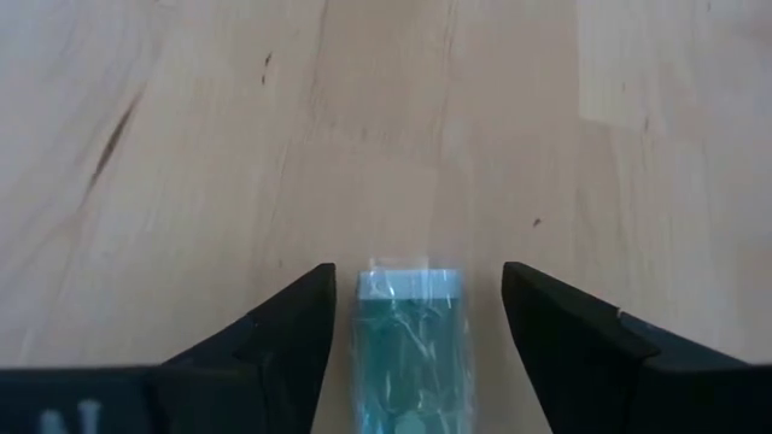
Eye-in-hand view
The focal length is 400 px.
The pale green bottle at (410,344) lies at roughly 108 mm from the camera.
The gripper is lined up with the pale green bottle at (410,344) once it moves 3 mm left and 15 mm down.
